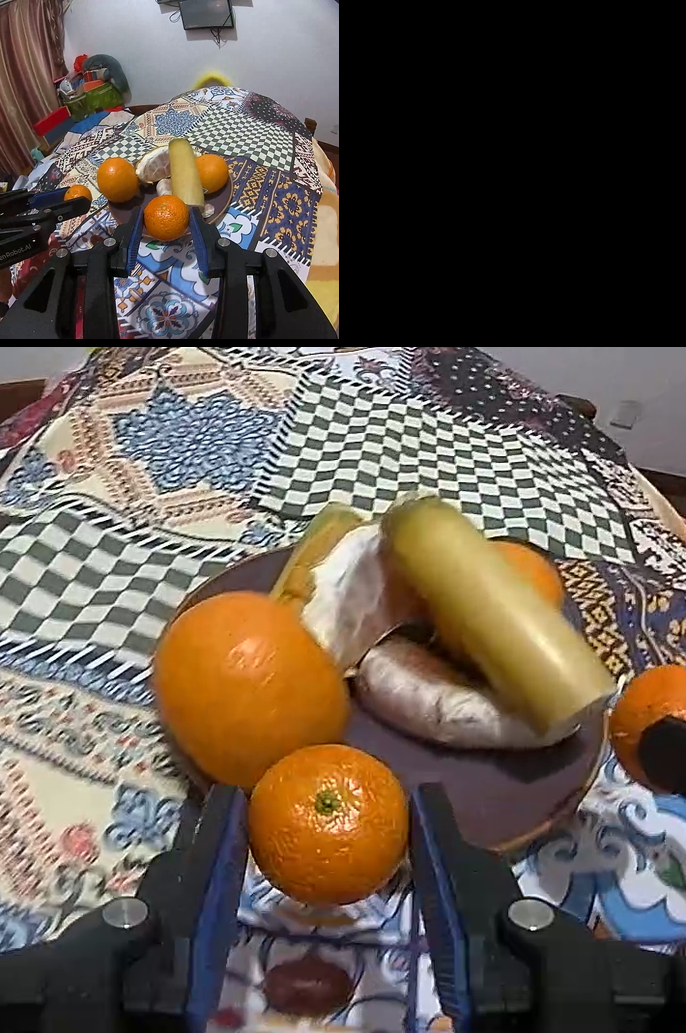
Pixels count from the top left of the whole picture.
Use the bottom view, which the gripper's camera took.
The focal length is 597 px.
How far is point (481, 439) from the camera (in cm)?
47.7
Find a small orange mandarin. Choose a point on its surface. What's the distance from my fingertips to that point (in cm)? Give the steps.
Where the fingertips would meet: at (331, 806), depth: about 13.1 cm
Small orange mandarin: at (328, 821), depth: about 10.7 cm
Forward = object depth - fingertip depth = 10.7 - 13.1 = -2.4 cm
Right of the fingertips: about -0.1 cm
Down from the fingertips: about -0.3 cm
Total distance = sqrt(forward^2 + right^2 + down^2) = sqrt((-2.4)^2 + (-0.1)^2 + (-0.3)^2) = 2.4 cm
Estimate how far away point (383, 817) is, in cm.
11.0
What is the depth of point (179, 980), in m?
0.068
